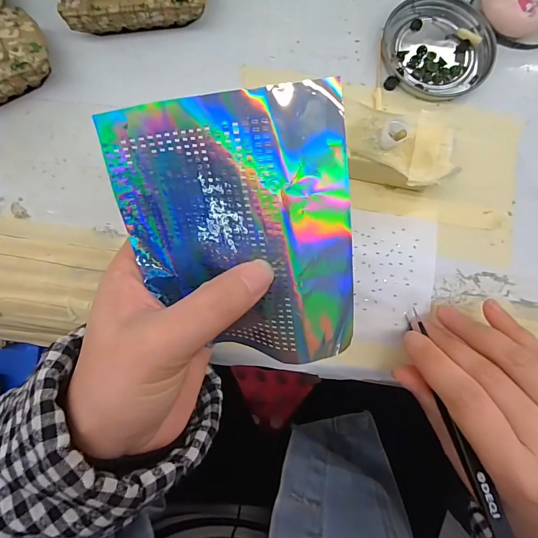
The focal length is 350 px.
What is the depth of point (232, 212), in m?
0.15
